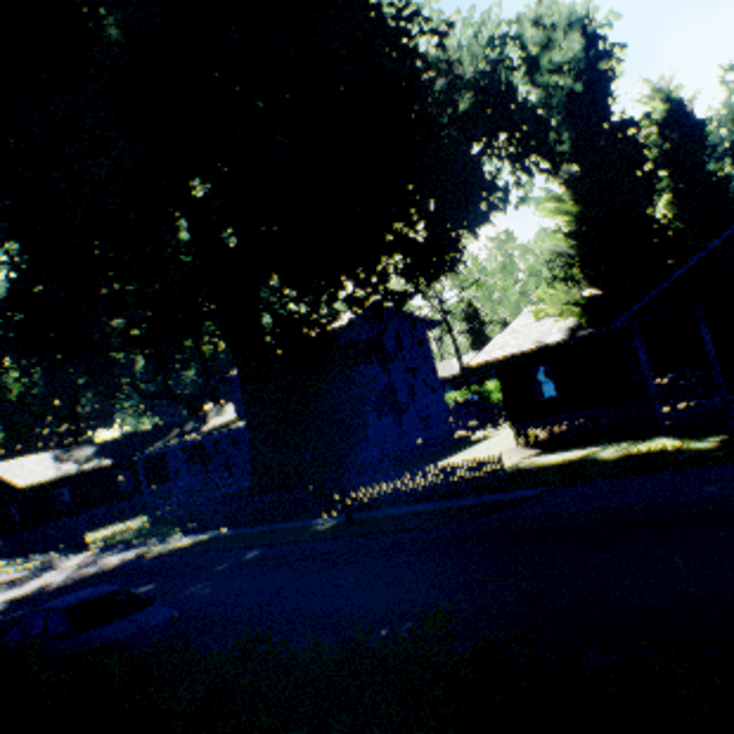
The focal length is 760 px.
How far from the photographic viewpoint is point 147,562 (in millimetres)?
33077

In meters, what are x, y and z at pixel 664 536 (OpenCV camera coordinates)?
(5.90, 3.33, 14.70)

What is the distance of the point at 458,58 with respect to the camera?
33.3 m

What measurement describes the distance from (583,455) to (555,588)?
50.2 feet

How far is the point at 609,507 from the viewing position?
724 inches

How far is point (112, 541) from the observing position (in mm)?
46819

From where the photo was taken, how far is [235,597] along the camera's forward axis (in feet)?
68.6

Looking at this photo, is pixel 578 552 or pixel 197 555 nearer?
pixel 578 552

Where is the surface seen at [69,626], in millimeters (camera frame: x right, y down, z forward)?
(-5811, 5103, 16421)

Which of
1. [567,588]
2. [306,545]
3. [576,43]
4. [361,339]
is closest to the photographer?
[567,588]

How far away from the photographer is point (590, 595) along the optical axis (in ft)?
41.6

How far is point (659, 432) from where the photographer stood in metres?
28.6

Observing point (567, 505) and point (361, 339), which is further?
point (361, 339)

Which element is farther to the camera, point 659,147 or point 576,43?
point 659,147

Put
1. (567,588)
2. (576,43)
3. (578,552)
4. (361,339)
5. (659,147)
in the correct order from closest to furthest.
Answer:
(567,588) < (578,552) < (576,43) < (659,147) < (361,339)

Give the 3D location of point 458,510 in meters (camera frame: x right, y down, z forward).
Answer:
(2.91, 4.38, 23.70)

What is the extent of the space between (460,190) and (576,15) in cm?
931

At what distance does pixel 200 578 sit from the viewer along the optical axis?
25.4 meters

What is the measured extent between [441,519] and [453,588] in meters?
7.35

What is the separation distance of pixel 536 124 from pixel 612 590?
24.3 metres

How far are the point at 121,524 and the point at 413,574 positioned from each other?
146 feet

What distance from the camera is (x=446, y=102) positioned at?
33484 mm

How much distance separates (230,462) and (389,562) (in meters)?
37.6
